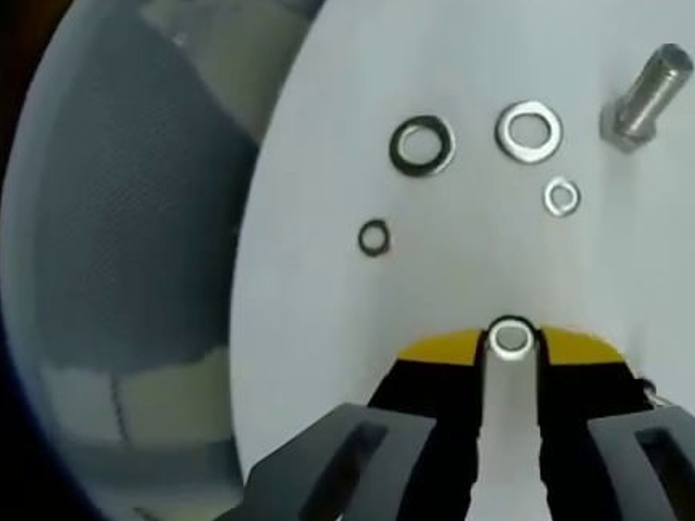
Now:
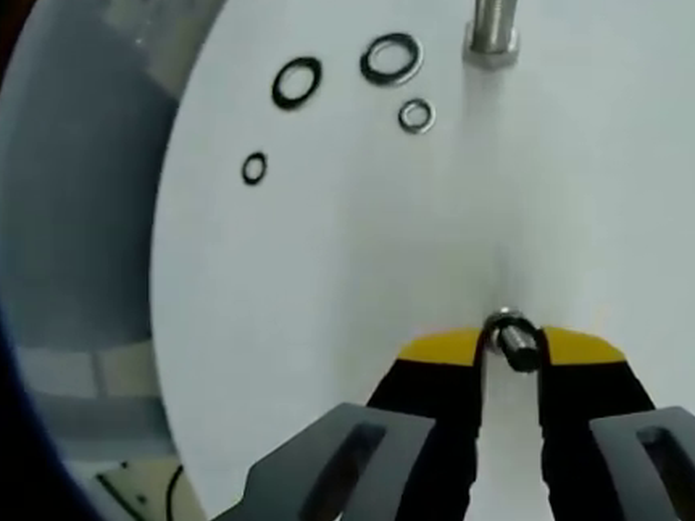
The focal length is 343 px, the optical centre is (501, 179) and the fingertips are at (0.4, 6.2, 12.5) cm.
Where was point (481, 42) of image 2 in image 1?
[622, 125]
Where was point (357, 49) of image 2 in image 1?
[486, 116]
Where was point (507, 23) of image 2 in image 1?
[656, 114]
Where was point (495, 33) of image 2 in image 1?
[640, 120]
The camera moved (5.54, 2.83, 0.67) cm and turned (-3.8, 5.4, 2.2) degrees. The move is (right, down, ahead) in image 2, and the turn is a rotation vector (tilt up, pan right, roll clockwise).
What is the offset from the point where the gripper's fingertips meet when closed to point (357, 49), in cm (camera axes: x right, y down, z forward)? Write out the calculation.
Same point in image 1: (486, 116)
Lens distortion: too large to triangulate
Depth by eye ~ 17.4 cm
Right of the camera ~ -8.3 cm
Down from the camera ~ -7.5 cm
Offset = (right, down, depth) - fingertips = (-8.3, -7.5, 17.4) - (0.4, 6.2, 12.5) = (-8.7, -13.7, 4.9) cm
Between the fingers? no
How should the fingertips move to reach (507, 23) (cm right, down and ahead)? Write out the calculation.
Same point in image 1: (656, 114)
Lens distortion: too large to triangulate
Depth by eye ~ 15.0 cm
Right of the camera ~ 0.3 cm
Down from the camera ~ -7.4 cm
Offset = (right, down, depth) - fingertips = (0.3, -7.4, 15.0) - (0.4, 6.2, 12.5) = (-0.1, -13.6, 2.5) cm
Between the fingers? no
